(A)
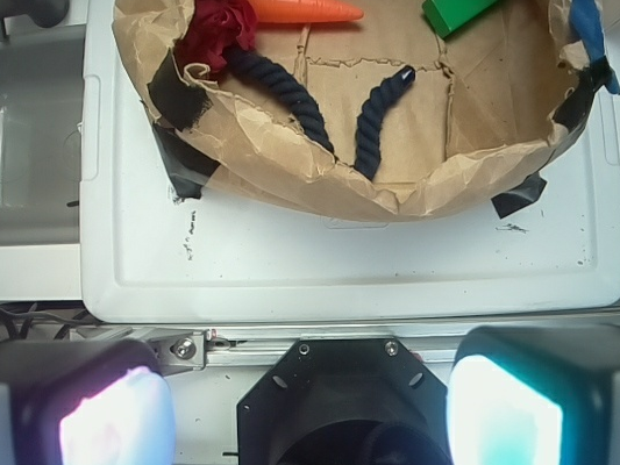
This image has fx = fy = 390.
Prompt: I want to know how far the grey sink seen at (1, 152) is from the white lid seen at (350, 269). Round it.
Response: About 0.30 metres apart.

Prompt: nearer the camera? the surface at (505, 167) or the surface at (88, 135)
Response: The surface at (505, 167) is nearer.

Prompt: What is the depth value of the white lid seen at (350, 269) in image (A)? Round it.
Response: Approximately 0.28 metres.

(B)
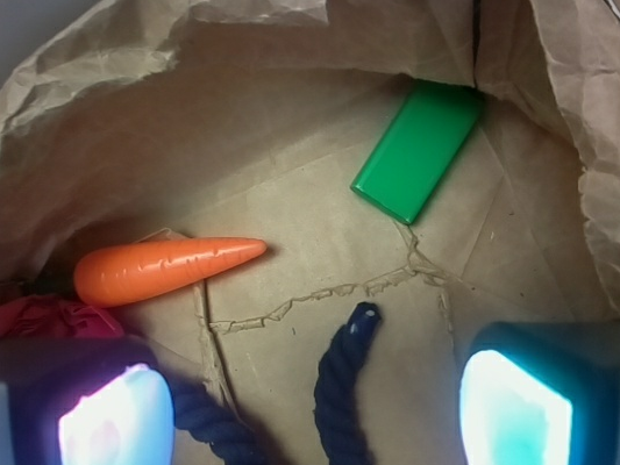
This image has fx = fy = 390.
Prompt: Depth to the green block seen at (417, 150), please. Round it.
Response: Roughly 0.16 metres from the viewpoint.

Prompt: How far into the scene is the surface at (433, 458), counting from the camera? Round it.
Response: Maybe 0.17 metres.

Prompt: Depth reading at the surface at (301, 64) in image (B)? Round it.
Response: Approximately 0.14 metres.

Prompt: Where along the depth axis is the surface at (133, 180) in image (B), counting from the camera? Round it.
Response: I'd estimate 0.18 metres.

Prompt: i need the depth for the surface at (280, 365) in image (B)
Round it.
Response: 0.18 metres or so.

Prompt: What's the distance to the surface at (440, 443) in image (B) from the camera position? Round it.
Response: 0.17 metres.

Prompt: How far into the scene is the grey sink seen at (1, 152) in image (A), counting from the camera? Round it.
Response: 0.30 metres, roughly.

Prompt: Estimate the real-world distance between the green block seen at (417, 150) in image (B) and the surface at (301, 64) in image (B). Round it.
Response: Around 0.06 metres, point to point.

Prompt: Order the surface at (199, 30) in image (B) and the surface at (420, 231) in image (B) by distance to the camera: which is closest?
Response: The surface at (199, 30) in image (B), it seems.

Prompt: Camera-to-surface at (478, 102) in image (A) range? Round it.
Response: Somewhere near 0.28 metres.

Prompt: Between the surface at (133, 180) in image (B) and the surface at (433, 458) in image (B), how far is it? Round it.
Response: I'd say 0.19 metres.

